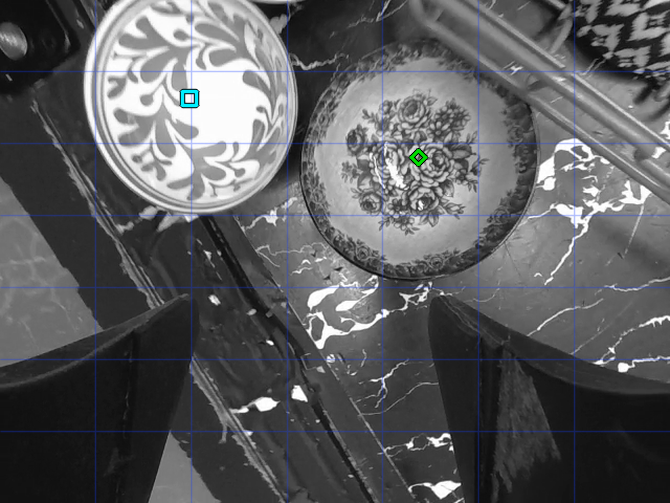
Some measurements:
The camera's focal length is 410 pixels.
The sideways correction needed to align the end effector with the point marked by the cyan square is 78 mm left.
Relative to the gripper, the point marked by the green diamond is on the right.
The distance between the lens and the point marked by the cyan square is 249 mm.
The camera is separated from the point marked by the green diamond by 247 mm.
